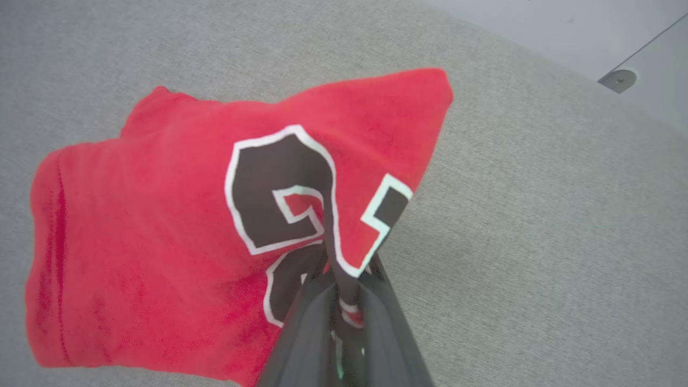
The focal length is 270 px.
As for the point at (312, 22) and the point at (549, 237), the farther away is the point at (312, 22).
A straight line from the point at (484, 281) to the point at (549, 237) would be 6.6 cm long.
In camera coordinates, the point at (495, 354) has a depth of 17.2 cm.
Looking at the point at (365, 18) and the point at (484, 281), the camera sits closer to the point at (484, 281).
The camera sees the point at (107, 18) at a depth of 20.9 cm.
